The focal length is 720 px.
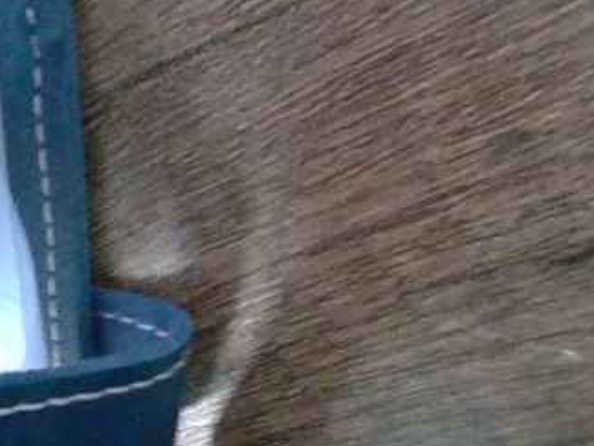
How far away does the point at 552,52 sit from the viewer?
65mm

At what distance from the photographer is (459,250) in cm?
7.5

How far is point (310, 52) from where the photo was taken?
6.9 cm

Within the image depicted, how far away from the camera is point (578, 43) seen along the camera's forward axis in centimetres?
6.5

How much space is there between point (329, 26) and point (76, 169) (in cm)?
3.0

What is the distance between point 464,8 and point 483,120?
0.01 meters

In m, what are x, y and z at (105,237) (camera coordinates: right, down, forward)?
(-0.022, 0.002, 0.082)

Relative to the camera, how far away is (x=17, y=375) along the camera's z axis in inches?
2.33

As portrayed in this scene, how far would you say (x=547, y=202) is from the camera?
7.1 cm

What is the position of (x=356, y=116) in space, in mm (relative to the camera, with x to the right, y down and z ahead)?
(6, -10, 71)

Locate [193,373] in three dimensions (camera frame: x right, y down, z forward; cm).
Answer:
(-1.3, 1.9, 8.8)

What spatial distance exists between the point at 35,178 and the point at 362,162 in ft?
0.11

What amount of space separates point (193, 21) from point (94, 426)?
40 millimetres

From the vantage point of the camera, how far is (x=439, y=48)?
6.7 centimetres

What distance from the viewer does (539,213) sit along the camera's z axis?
72 mm

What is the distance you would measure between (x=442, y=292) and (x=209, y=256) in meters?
0.03

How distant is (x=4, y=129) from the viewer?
0.07m
